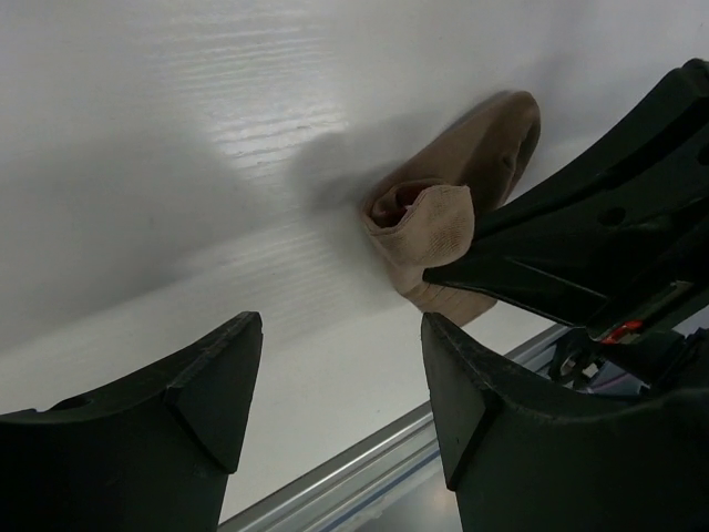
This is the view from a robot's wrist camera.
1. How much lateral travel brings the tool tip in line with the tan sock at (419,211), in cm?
Right by 2.9 cm
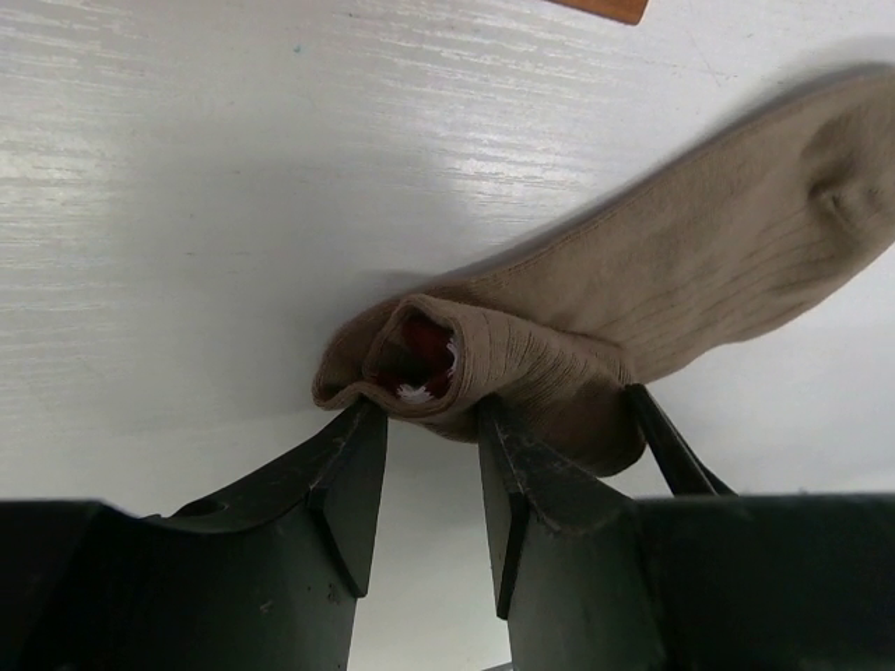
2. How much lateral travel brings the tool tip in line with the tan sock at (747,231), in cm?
Right by 9.0 cm
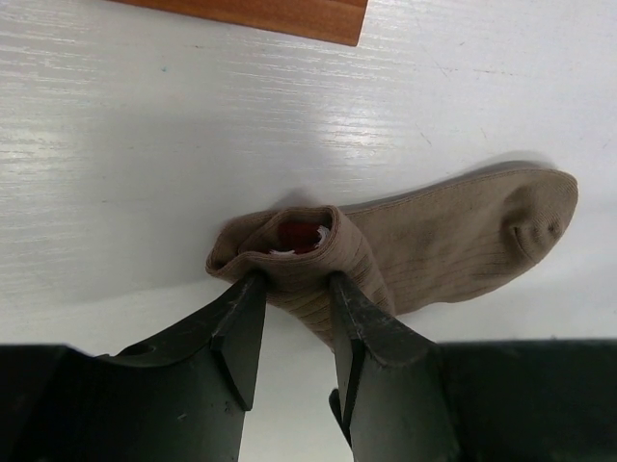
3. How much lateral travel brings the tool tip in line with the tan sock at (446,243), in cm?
Right by 7.2 cm
